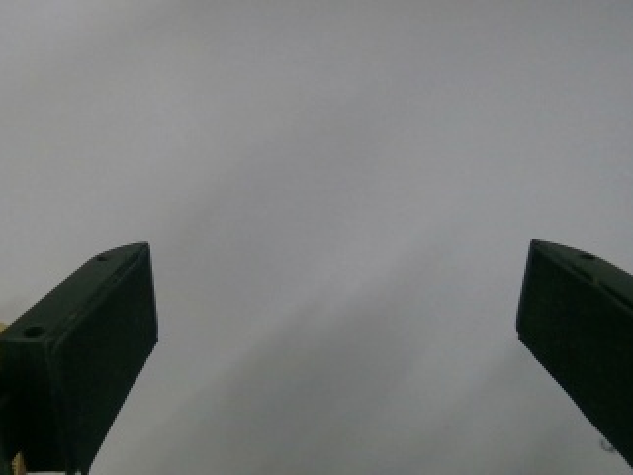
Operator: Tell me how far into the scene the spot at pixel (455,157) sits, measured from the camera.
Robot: around 16.7 centimetres
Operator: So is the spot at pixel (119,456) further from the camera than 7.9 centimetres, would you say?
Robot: yes
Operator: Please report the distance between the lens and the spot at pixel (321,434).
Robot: around 12.5 centimetres
